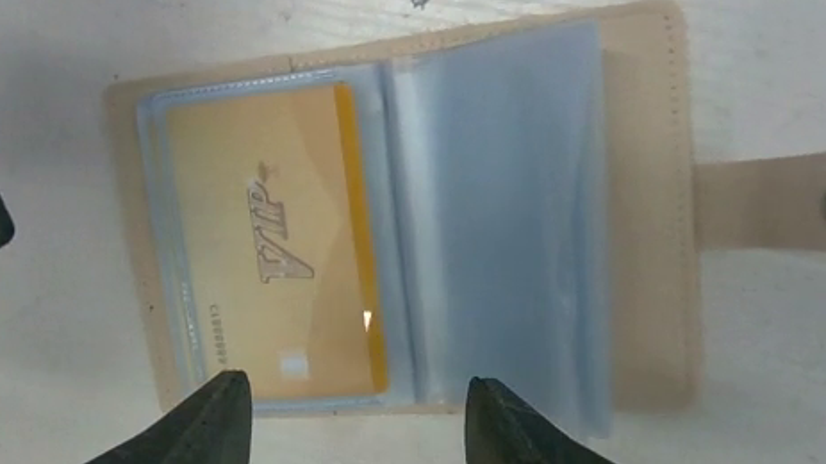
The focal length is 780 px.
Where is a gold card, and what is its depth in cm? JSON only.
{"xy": [273, 211], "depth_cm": 22.1}
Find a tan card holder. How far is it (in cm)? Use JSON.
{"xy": [809, 202], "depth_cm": 19.1}
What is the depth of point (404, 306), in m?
0.213
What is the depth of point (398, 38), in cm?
20.7
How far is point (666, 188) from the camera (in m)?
0.198
